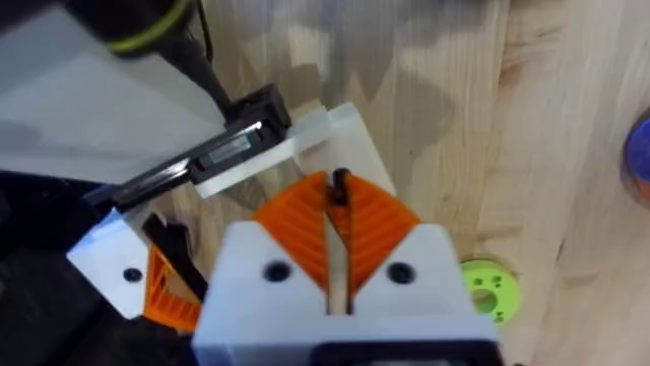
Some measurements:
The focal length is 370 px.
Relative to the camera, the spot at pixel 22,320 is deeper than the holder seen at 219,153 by 162.0 centimeters.
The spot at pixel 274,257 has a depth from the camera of 14.0 centimeters.
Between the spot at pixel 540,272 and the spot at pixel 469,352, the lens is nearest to the spot at pixel 469,352.
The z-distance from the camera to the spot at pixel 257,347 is 10.2 centimeters.
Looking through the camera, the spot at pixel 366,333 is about 10.0 centimeters away.
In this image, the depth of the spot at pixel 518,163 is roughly 36.5 centimeters.
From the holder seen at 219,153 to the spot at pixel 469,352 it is 12.6 centimeters.
